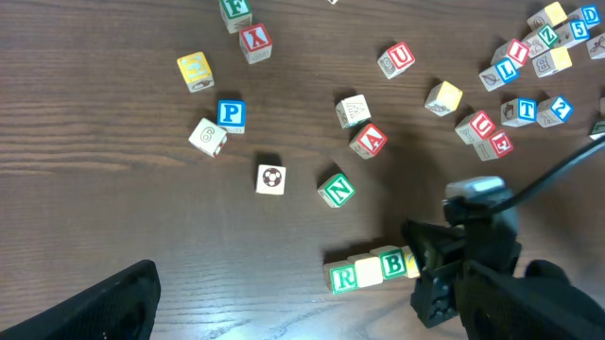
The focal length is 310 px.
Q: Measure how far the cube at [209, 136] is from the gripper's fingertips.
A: 26.8 cm.
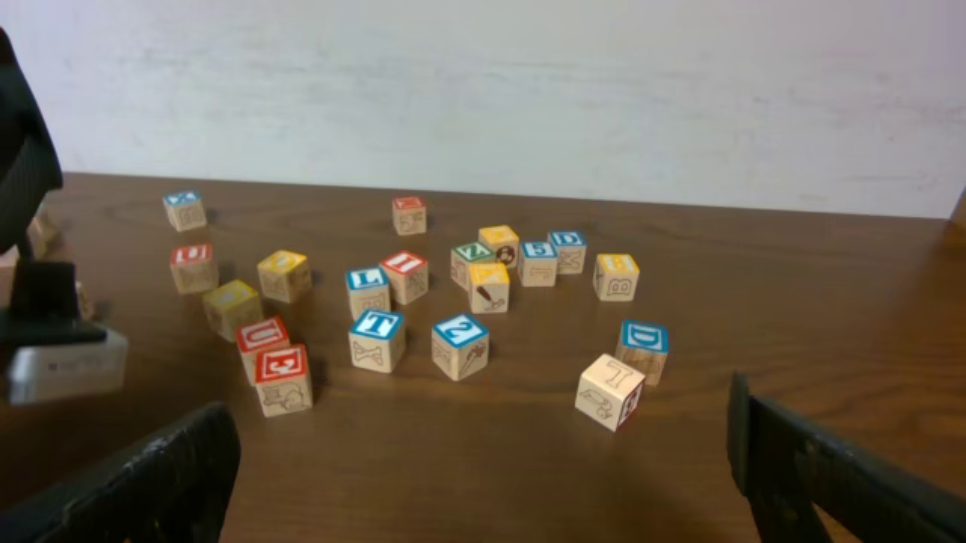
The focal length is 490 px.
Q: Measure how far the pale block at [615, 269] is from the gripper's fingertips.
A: 34.5 cm.
